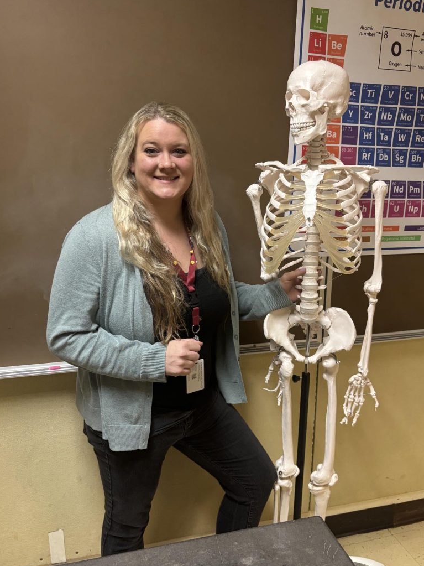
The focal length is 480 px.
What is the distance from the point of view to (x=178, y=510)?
199cm

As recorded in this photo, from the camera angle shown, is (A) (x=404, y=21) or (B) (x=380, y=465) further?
(B) (x=380, y=465)

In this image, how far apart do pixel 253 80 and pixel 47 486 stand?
168cm

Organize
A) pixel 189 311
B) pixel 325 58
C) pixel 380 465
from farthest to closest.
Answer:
1. pixel 380 465
2. pixel 325 58
3. pixel 189 311

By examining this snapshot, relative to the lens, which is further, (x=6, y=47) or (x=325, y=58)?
(x=325, y=58)

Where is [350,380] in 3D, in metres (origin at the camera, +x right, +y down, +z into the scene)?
(0.44, 0.31, 1.53)

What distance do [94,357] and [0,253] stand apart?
537mm

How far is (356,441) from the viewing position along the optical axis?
217 cm

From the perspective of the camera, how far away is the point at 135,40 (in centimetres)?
155

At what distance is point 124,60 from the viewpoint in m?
1.56

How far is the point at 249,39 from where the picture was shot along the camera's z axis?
5.42 feet

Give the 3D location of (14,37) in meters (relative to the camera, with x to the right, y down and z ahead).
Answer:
(-0.60, -0.74, 1.46)

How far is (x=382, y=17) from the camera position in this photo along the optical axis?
174cm

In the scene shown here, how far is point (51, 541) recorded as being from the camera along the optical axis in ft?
6.17

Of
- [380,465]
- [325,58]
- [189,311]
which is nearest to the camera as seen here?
[189,311]

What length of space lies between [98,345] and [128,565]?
537 millimetres

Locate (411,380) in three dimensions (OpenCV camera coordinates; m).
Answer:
(0.91, 0.44, 2.18)

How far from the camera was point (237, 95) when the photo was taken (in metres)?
1.69

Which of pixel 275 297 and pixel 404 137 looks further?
pixel 404 137

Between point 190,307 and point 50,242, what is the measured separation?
55 cm

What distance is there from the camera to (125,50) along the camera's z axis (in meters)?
1.55

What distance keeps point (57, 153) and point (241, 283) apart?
77 cm

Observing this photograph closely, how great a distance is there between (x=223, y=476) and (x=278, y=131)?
1.24 m
